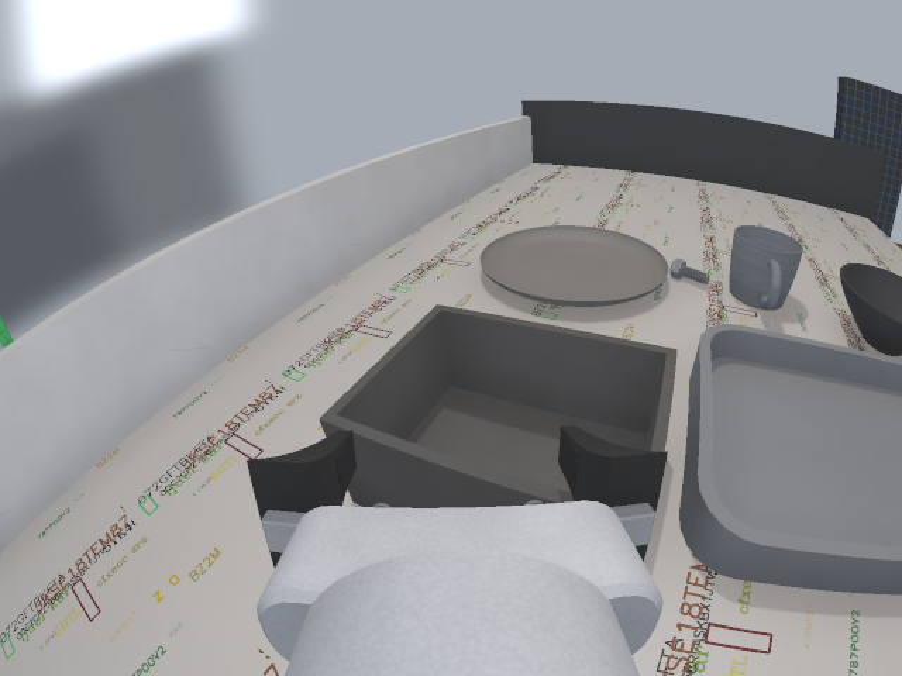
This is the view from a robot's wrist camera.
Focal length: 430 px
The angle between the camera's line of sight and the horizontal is 33 deg.
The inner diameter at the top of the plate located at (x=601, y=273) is 195 millimetres.
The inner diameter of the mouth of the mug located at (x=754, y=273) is 71 millimetres.
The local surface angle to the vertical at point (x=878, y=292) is 40 deg.
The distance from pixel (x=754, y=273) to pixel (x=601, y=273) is 157 millimetres.
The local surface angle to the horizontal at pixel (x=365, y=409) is 90 deg.
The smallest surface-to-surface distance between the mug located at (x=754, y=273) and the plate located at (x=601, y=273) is 66 millimetres.
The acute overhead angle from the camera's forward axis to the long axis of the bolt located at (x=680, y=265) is 34 deg.
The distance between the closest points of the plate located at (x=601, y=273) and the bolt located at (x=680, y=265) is 6 millimetres.
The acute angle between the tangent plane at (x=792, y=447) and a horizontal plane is 0 deg.
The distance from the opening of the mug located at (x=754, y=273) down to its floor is 56 millimetres.
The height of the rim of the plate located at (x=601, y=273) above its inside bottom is 13 millimetres.
